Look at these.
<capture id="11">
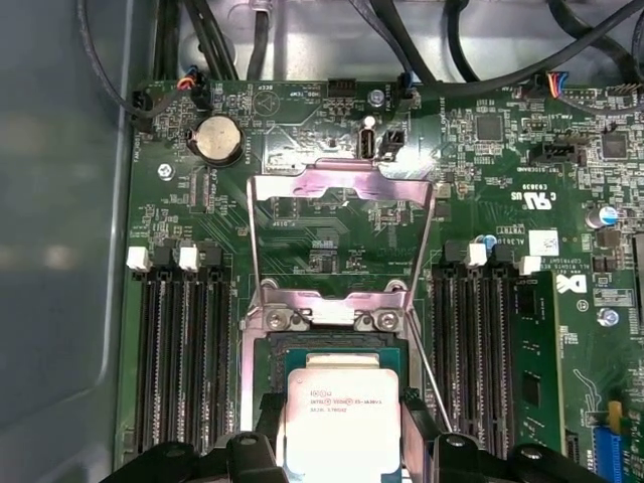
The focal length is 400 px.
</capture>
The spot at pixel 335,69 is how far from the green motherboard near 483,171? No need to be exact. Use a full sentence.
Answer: The distance from the green motherboard near 483,171 to the spot at pixel 335,69 is 3 inches.
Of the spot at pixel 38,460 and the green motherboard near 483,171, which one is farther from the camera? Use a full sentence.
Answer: Comparing the spot at pixel 38,460 and the green motherboard near 483,171, the more distant object is the green motherboard near 483,171.
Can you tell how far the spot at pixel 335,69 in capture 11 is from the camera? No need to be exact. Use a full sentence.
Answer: Along the camera's viewing axis, the spot at pixel 335,69 in capture 11 is 8 inches out.
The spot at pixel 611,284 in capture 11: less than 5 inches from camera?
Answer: No.
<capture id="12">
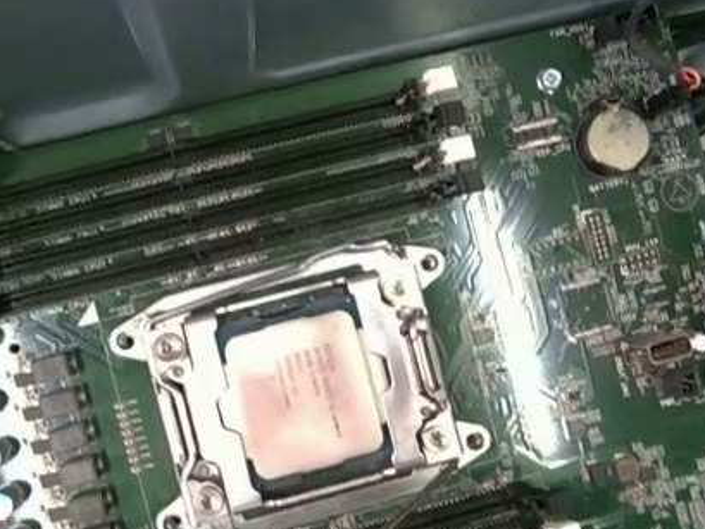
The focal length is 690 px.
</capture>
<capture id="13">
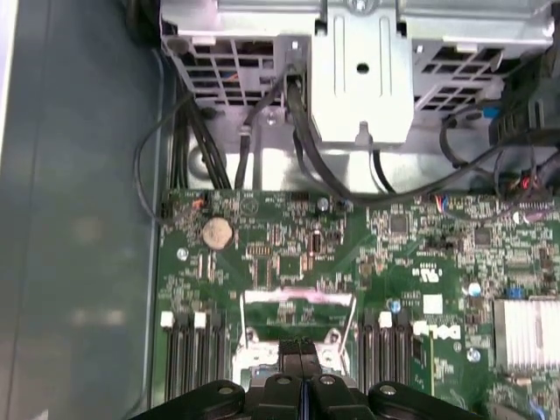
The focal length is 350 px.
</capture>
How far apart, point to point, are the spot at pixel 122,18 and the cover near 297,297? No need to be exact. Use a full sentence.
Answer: The spot at pixel 122,18 and the cover near 297,297 are 8 inches apart.
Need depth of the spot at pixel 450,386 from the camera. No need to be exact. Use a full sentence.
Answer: The spot at pixel 450,386 lies at roughly 9 inches from the camera.
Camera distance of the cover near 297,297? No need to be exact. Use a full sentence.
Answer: The camera sees the cover near 297,297 at a depth of 9 inches.
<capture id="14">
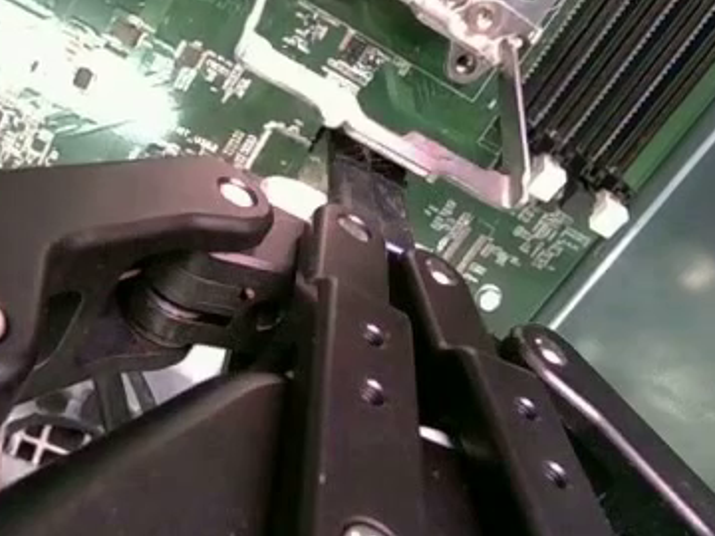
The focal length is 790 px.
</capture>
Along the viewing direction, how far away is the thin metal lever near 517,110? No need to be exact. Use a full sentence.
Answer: The camera sees the thin metal lever near 517,110 at a depth of 8 inches.
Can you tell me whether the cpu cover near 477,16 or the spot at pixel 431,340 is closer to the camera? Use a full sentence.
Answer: Checking the cpu cover near 477,16 against the spot at pixel 431,340, the one with less depth is the spot at pixel 431,340.
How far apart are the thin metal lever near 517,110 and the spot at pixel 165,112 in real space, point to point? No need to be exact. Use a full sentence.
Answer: The straight-line distance between the thin metal lever near 517,110 and the spot at pixel 165,112 is 3 inches.
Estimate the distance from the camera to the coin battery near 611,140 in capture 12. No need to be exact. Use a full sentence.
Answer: The z-distance from the camera to the coin battery near 611,140 in capture 12 is 9 inches.
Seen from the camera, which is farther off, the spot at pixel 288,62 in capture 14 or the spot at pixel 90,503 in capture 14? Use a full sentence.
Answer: Comparing the spot at pixel 90,503 in capture 14 and the spot at pixel 288,62 in capture 14, the more distant object is the spot at pixel 288,62 in capture 14.
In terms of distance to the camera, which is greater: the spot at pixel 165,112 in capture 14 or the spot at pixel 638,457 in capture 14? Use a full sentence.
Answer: In terms of distance to the camera, between the spot at pixel 165,112 in capture 14 and the spot at pixel 638,457 in capture 14 the larger belongs to the spot at pixel 165,112 in capture 14.
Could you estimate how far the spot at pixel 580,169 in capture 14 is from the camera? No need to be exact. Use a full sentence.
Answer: Looking through the camera, the spot at pixel 580,169 in capture 14 is about 8 inches away.
